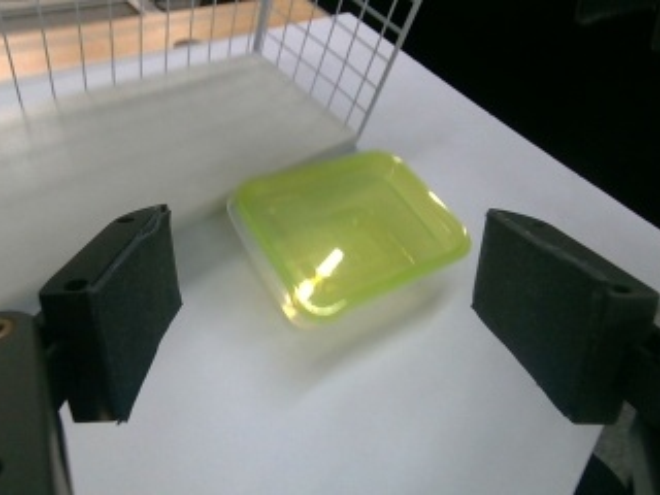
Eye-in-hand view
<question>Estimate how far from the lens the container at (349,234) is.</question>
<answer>approximately 35.6 centimetres</answer>
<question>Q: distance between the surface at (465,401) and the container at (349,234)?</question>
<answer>approximately 14.5 centimetres</answer>
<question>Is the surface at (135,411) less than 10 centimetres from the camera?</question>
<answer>no</answer>
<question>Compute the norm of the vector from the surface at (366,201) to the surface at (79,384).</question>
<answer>approximately 30.6 centimetres</answer>
